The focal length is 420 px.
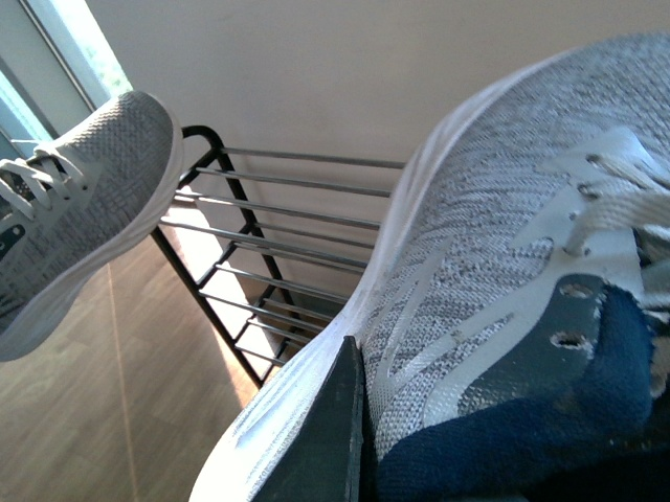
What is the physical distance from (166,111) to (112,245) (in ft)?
0.400

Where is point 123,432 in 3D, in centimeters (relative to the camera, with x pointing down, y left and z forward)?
(47.1, 56.6, 110.1)

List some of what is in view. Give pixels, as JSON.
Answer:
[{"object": "shoe rack", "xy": [272, 240]}]

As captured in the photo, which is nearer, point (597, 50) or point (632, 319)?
point (632, 319)

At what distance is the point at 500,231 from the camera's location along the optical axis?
9.6cm

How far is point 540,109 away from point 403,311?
0.276 ft

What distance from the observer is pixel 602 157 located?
4.12 inches

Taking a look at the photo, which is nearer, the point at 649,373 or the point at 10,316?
the point at 649,373

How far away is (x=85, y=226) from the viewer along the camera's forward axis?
0.304 m

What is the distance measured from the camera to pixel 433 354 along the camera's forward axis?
0.251 feet

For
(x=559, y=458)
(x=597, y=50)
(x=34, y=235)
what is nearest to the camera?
(x=559, y=458)

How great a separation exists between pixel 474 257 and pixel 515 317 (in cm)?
2.2

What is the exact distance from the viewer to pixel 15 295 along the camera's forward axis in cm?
27.9

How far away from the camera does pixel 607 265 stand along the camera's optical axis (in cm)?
7.7

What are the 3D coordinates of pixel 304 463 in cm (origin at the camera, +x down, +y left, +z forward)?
(3.1, 0.5, 6.1)

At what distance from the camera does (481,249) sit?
3.72 inches

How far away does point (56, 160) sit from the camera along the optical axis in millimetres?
295

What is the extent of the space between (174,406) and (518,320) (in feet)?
3.991
